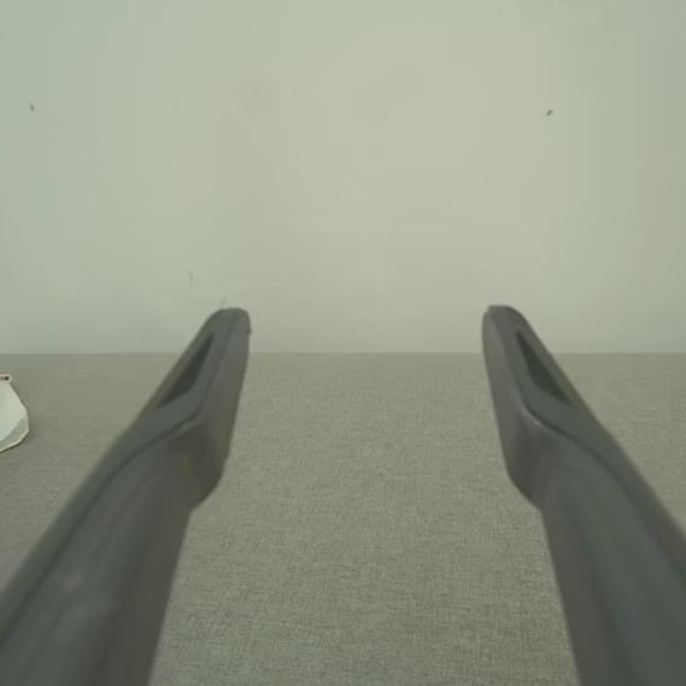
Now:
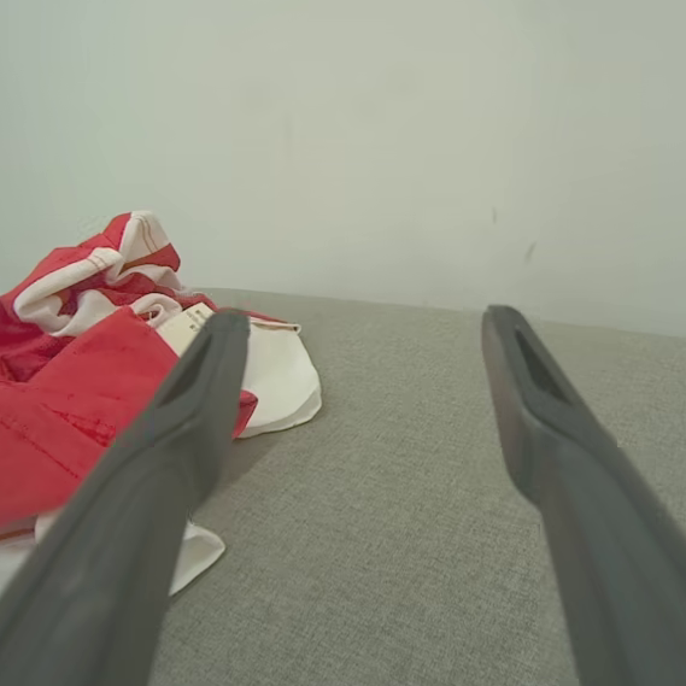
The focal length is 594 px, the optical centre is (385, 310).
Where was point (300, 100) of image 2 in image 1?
[3, 172]
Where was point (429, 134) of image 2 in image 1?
[127, 206]
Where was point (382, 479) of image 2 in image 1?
[78, 471]
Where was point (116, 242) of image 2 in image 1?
out of view
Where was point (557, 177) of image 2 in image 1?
[233, 243]
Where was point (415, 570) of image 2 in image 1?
hidden
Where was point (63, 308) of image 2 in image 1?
out of view
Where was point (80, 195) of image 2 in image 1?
out of view
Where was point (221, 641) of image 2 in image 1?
out of view
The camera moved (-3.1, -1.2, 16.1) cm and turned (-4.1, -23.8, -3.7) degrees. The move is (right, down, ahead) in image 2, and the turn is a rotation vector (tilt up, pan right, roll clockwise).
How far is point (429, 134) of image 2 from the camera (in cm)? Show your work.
Same point in image 1: (127, 206)
Lens distortion: small
Corrected for the turn = (127, 206) rotated by (4.1, 23.8, 3.7) degrees = (394, 164)
Parallax in x = 394 − 429 = -35 px
Pixels from centre = 394 − 385 = 9 px
Depth = (focal length × move right − pixels from centre × move ahead) / parallax = (594 × (-3.1) − 9 × 16.1) / (-35) = (-1841.4 − 144.9) / (-35) = -1986.3 / (-35) = 56.8 cm
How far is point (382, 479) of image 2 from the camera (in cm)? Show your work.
Same point in image 1: (78, 471)
Lens distortion: small
Corrected for the turn = (78, 471) rotated by (4.1, 23.8, 3.7) degrees = (344, 400)
Parallax in y = 400 − 479 = -79 px
Pixels from centre = 400 − 310 = 90 px
Depth = (focal length × move down − pixels from centre × move ahead) / parallax = (594 × (-1.2) − 90 × 16.1) / (-79) = (-712.8 − 1449) / (-79) = -2161.8 / (-79) = 27.4 cm
